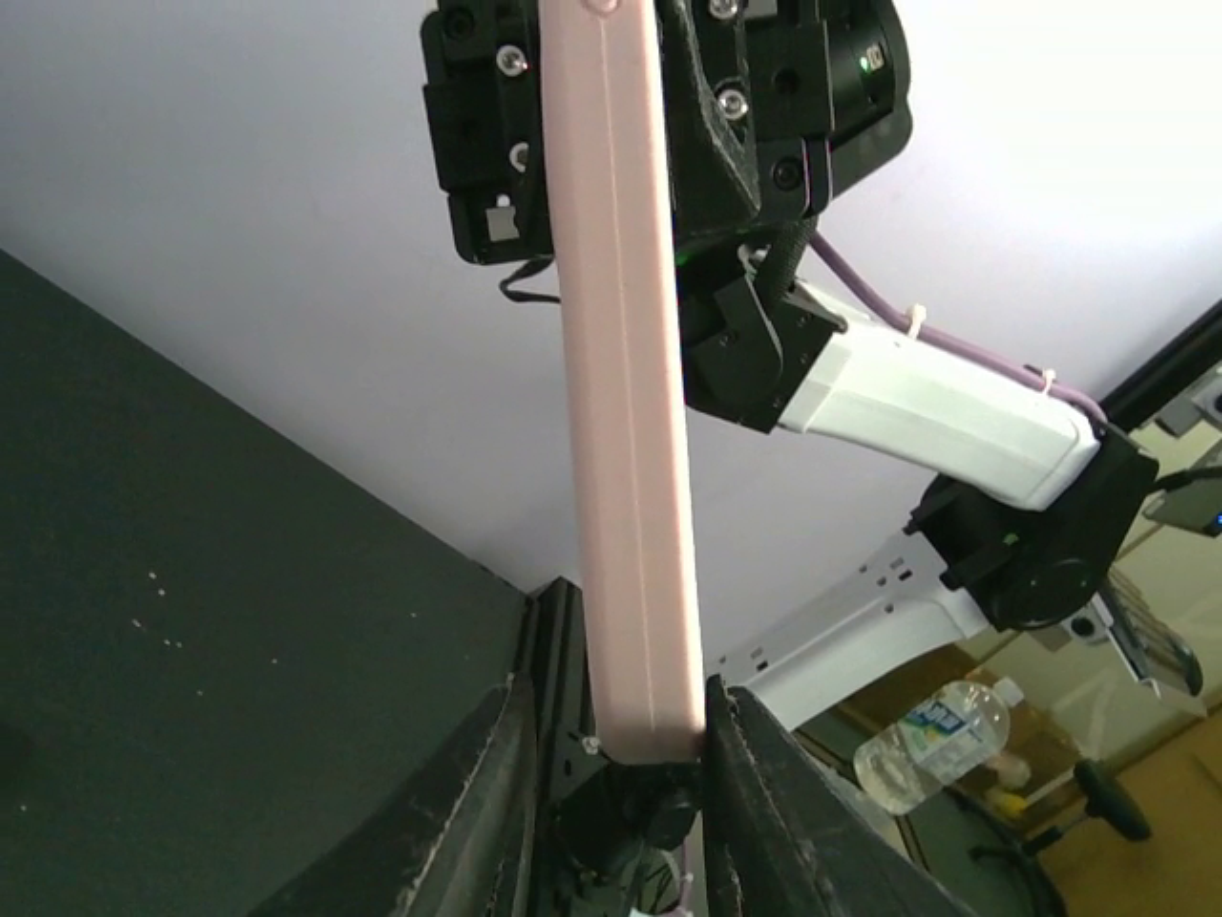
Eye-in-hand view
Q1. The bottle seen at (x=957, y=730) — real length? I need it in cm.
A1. At full length, the bottle seen at (x=957, y=730) measures close to 23 cm.

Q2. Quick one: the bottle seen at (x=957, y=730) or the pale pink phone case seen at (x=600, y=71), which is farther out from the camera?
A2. Of the pale pink phone case seen at (x=600, y=71) and the bottle seen at (x=957, y=730), the more remote from the camera is the bottle.

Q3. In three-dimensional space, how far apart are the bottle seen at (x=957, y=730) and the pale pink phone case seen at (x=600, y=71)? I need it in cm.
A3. The vector from the bottle seen at (x=957, y=730) to the pale pink phone case seen at (x=600, y=71) has a length of 98 cm.

